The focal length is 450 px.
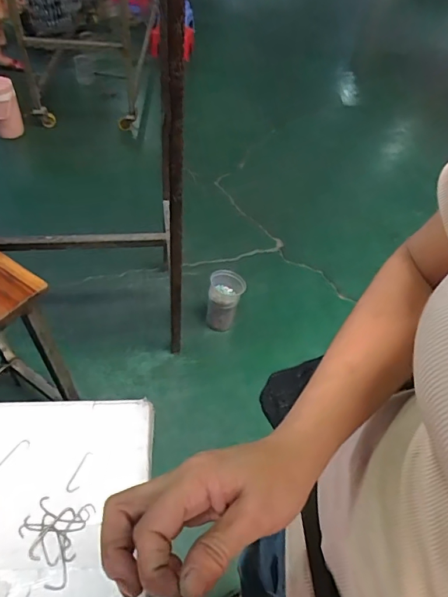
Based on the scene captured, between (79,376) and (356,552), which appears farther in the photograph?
(79,376)

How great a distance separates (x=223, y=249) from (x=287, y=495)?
163.8cm

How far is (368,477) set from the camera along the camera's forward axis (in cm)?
31.0

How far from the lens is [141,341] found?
1.487 m

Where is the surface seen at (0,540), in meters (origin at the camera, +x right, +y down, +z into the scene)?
(-0.195, 0.211, 0.389)

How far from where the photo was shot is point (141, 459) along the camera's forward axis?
451mm

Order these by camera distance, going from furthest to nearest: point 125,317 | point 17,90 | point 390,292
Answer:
point 17,90 → point 125,317 → point 390,292

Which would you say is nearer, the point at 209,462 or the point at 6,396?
the point at 209,462

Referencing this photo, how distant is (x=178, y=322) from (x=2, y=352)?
0.501 metres

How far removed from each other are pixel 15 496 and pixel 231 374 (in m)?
1.044

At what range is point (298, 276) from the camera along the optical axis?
1.769 m

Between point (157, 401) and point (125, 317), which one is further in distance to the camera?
point (125, 317)

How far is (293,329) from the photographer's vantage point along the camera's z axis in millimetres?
1605

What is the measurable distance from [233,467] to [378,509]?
0.114 meters

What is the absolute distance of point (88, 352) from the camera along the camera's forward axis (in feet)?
4.543

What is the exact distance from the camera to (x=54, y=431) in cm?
45.8

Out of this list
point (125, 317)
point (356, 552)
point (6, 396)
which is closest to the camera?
point (356, 552)

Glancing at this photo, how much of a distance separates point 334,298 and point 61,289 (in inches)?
39.51

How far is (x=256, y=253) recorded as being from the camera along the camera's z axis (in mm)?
1806

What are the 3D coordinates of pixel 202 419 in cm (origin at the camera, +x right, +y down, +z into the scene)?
(-6.3, 34.8, 128.3)

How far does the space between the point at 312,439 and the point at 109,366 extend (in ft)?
3.896

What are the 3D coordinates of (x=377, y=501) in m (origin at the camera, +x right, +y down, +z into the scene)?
(0.101, 0.133, 0.293)

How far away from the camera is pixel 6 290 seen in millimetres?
798
